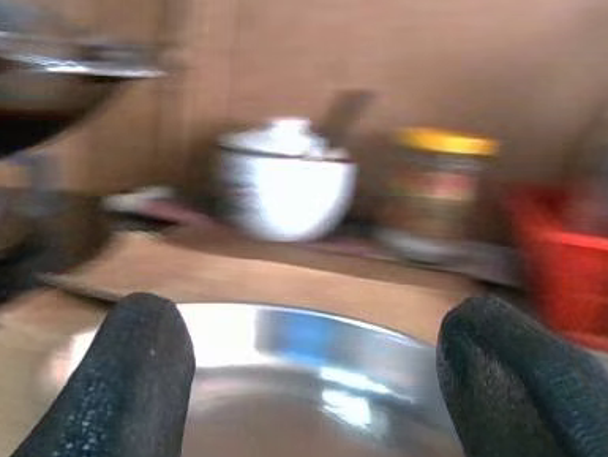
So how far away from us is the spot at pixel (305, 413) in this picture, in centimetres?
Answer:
Estimated at 28.9 centimetres.
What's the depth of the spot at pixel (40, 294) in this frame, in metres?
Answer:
Roughly 0.389 metres from the viewpoint.
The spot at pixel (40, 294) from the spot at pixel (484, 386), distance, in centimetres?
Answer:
Around 35.8 centimetres, point to point.
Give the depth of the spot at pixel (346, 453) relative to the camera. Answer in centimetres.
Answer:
The spot at pixel (346, 453) sits about 26.2 centimetres away.
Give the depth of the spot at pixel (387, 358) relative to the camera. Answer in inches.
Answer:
The spot at pixel (387, 358) sits about 11.9 inches away.
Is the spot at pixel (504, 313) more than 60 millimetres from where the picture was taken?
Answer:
yes
